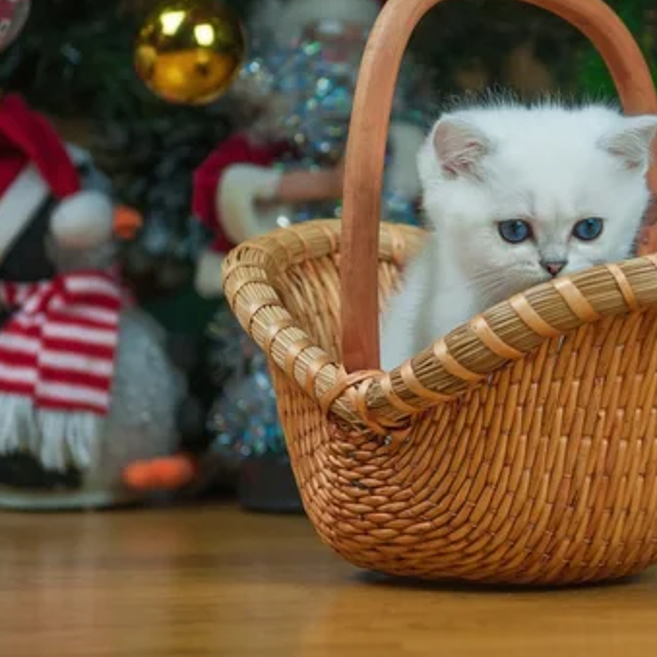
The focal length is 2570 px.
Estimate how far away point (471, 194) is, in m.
0.98
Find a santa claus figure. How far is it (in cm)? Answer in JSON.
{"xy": [274, 157], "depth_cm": 122.6}
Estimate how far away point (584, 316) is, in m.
0.91
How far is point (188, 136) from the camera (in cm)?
129.7
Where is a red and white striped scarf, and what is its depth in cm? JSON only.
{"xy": [51, 369], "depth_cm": 119.2}
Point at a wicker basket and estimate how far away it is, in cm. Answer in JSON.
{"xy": [516, 378], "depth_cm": 92.5}
